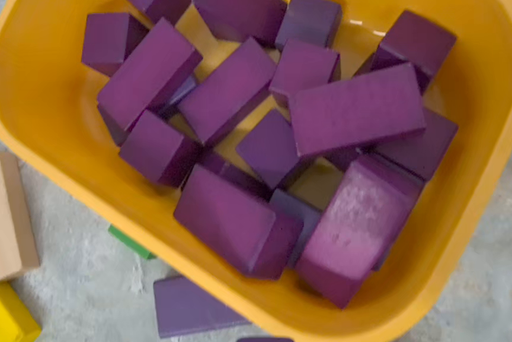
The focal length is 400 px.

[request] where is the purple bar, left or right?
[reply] right
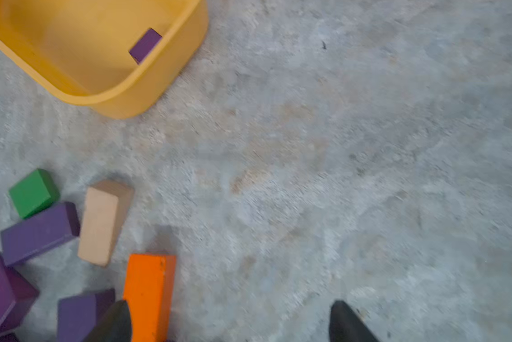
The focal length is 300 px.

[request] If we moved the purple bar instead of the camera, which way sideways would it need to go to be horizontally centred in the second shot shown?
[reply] right
